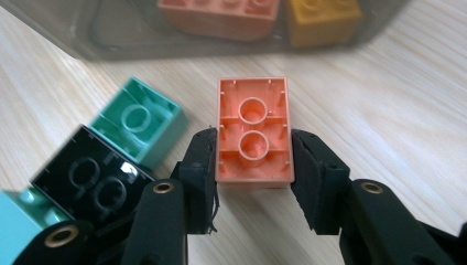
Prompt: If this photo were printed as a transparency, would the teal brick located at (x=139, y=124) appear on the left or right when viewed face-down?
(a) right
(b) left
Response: (a) right

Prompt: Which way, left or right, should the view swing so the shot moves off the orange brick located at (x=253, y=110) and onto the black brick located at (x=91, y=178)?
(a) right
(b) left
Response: (b) left

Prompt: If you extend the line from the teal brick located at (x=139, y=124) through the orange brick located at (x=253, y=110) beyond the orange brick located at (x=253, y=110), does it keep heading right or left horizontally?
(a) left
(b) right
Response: (b) right

